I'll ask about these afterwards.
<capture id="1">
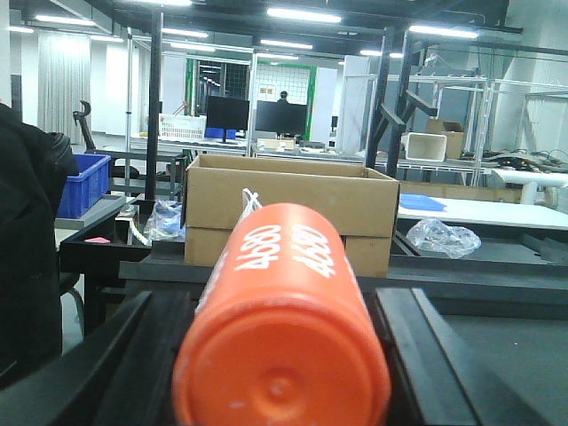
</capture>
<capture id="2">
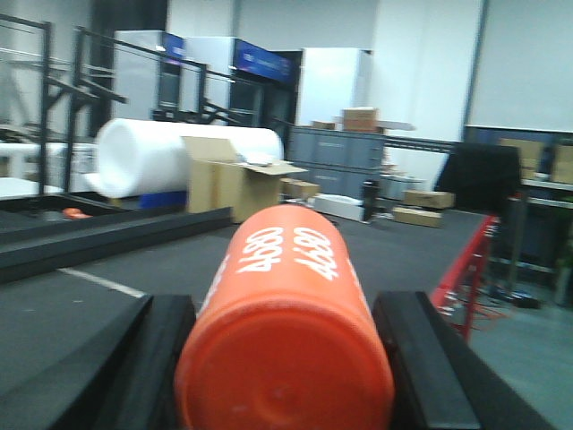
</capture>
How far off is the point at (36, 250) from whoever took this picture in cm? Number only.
116.2
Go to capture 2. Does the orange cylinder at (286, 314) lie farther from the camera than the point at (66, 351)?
No
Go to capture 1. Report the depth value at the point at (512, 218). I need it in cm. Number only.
214.8
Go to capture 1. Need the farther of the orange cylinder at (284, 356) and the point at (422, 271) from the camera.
point at (422, 271)
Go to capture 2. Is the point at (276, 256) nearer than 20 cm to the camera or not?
Yes
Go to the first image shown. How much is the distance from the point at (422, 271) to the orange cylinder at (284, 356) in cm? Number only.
119.5
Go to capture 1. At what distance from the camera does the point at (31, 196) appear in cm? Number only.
98.4
